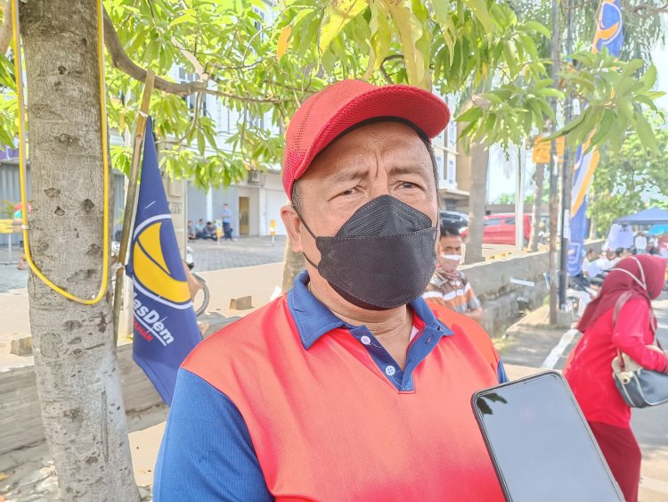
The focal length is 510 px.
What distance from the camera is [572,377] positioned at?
3.20 metres

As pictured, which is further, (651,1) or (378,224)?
(651,1)

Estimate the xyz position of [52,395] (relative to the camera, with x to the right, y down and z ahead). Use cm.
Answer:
(-101, 52, 186)

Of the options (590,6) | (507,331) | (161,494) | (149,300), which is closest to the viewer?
(161,494)

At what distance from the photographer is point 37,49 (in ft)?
5.76

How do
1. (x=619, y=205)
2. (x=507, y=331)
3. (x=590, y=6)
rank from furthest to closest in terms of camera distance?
(x=619, y=205)
(x=590, y=6)
(x=507, y=331)

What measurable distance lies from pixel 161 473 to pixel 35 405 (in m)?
3.01

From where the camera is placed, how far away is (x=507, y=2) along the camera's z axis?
8.19 feet

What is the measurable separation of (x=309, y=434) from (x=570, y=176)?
9.90 meters

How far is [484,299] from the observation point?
898 cm

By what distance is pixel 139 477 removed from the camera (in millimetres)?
3395

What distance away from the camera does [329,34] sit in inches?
51.6

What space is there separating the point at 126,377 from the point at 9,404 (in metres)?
0.87

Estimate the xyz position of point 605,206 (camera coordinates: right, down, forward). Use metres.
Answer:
(13.04, -2.14, 24.73)

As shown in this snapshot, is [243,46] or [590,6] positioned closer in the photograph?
[243,46]

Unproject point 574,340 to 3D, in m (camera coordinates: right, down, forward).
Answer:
(3.82, 1.42, 8.20)

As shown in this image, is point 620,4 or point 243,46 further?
point 620,4

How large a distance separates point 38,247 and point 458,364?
146cm

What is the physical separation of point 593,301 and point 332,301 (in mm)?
2648

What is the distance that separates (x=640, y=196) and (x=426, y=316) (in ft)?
88.0

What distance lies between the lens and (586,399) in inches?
119

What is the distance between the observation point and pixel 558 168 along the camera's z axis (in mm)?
11945

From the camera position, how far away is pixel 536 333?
866cm
